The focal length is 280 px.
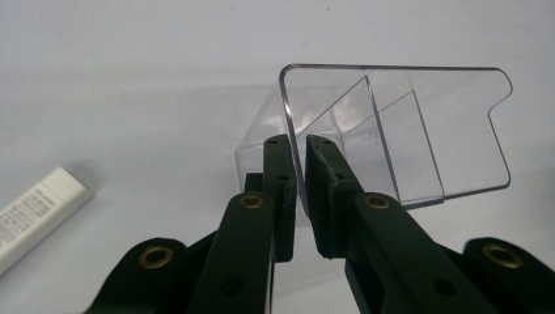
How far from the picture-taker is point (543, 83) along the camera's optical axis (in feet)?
1.128

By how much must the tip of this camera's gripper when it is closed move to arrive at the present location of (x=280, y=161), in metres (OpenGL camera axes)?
(-0.009, 0.005, 0.018)

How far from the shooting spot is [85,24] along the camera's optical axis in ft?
0.615

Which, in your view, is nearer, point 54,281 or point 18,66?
point 54,281

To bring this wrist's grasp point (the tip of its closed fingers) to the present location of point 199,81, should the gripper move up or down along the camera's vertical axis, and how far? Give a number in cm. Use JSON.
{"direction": "up", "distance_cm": 6.0}

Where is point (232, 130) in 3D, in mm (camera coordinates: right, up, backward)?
(-31, 19, -202)

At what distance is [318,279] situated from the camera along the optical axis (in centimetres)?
19.5

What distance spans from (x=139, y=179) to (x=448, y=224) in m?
0.247

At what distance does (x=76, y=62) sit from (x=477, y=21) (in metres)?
0.402

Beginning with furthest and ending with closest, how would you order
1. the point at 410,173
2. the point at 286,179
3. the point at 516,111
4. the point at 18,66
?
the point at 516,111 → the point at 410,173 → the point at 18,66 → the point at 286,179

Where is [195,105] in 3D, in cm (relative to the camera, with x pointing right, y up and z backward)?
(-5.6, 3.6, -19.8)

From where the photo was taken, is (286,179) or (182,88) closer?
(286,179)

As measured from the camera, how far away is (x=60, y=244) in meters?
0.154

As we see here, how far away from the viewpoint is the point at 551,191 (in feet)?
0.975

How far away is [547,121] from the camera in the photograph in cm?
32.7

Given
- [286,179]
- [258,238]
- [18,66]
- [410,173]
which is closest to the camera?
[258,238]

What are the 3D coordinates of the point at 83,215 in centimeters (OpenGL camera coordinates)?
(-11.1, -3.4, -16.1)

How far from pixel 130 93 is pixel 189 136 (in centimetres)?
4.7

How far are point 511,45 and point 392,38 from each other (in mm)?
186

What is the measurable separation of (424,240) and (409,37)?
0.914 ft

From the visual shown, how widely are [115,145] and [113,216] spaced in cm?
4.3

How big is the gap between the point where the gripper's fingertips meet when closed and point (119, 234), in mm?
121

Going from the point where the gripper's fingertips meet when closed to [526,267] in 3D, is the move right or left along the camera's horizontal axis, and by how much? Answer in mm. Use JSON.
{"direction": "right", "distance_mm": 39}

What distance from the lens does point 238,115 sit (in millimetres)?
206

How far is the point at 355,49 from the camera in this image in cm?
25.5

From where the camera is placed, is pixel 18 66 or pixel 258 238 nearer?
pixel 258 238

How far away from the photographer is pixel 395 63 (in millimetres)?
268
